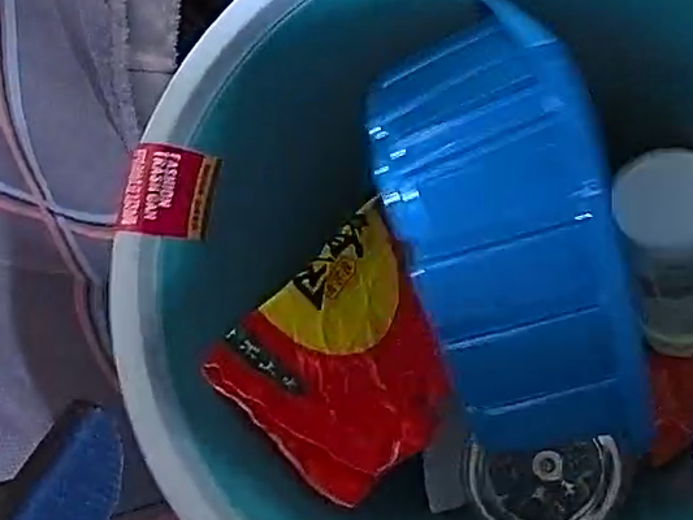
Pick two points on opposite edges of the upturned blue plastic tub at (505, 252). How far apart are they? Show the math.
Real size ≈ 5.7 cm
Opposite edges: (406, 260), (614, 212)
Size in the image = √((614 - 406)² + (260 - 212)²) = 213 px
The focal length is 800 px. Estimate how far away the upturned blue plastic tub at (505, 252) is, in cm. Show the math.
Distance from the camera = focal length · real size / size in the image = 800 · 5.7 / 213 = 21.4 cm
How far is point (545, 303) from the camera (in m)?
0.216
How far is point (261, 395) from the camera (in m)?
0.268
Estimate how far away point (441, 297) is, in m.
0.219
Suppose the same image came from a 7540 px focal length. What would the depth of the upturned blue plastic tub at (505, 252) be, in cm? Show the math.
Distance from the camera = focal length · real size / size in the image = 7540 · 5.7 / 213 = 201.8 cm
